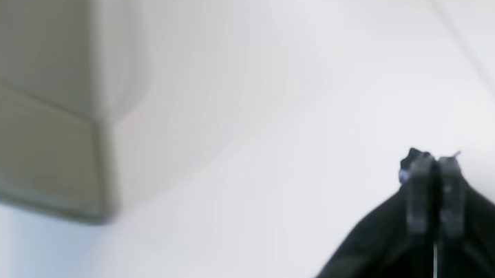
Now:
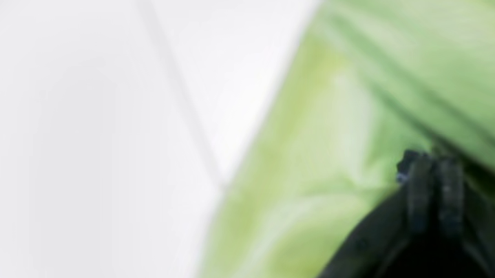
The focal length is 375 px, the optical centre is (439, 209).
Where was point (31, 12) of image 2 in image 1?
[376, 98]
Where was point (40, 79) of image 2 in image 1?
[396, 147]
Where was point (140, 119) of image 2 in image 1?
[474, 168]
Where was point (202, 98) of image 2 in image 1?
out of view
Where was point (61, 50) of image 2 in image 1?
[405, 123]
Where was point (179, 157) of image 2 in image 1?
out of view
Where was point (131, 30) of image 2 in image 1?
[449, 99]
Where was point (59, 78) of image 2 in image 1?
[409, 145]
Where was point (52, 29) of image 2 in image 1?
[394, 108]
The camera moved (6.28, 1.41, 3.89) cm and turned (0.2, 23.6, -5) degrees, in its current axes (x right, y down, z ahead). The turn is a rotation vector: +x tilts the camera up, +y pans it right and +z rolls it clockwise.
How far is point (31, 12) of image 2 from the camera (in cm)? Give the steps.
In image 1: (376, 98)
Lens distortion: too large to triangulate
Depth by eye ≈ 17.0 cm
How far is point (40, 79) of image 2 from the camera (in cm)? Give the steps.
In image 1: (396, 147)
Lens distortion: too large to triangulate
Depth by eye ≈ 15.9 cm
